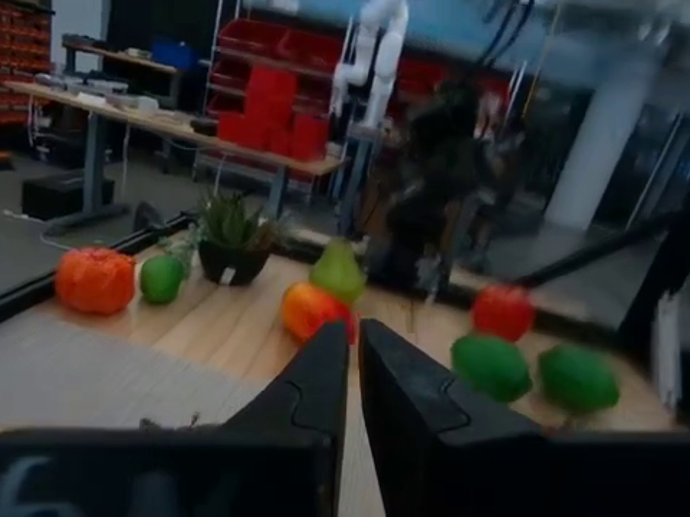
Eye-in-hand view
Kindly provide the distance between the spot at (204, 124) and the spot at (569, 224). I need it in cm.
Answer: ~363.7 centimeters
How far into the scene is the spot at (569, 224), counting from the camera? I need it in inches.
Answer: I'd estimate 178.6 inches.
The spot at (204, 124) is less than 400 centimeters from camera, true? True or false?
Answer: true
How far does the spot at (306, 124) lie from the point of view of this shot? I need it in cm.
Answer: I'd estimate 218.8 centimeters.
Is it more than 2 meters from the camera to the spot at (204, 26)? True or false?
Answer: true
